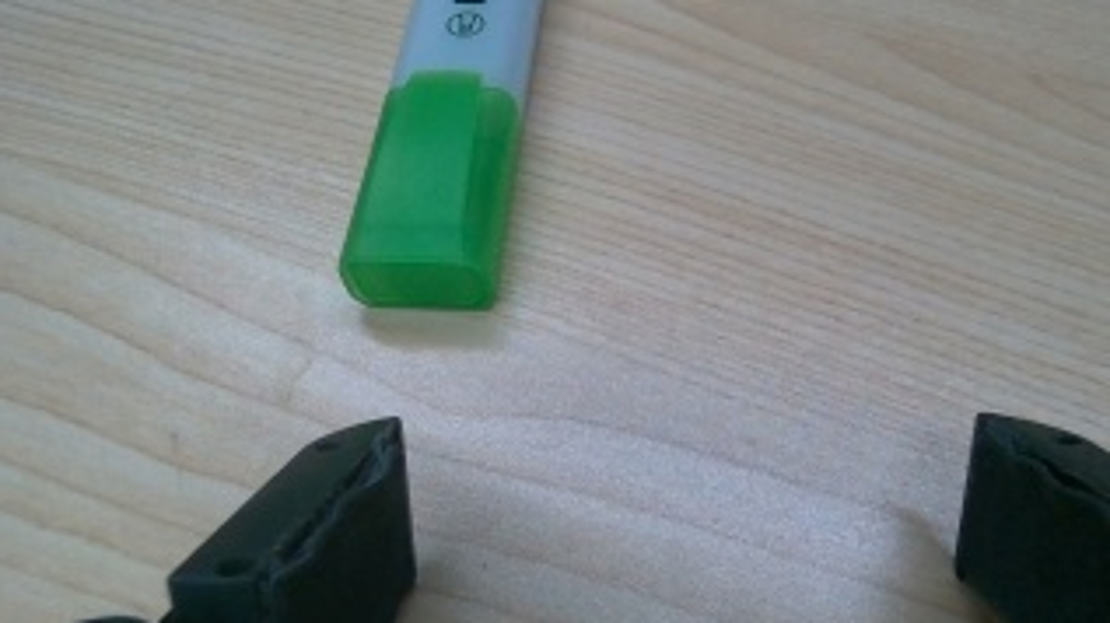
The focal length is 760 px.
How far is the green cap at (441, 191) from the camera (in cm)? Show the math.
Actual size ≈ 2.3 cm
Endpoints: (364, 179), (509, 203)
Size in pixels = √((509 − 364)² + (203 − 179)²) = 147 px
Depth = focal length × actual size / size in pixels = 760 × 2.3 / 147 = 11.9 cm
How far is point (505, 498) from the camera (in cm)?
11.2
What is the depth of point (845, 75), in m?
0.158
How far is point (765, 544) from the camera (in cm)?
10.9
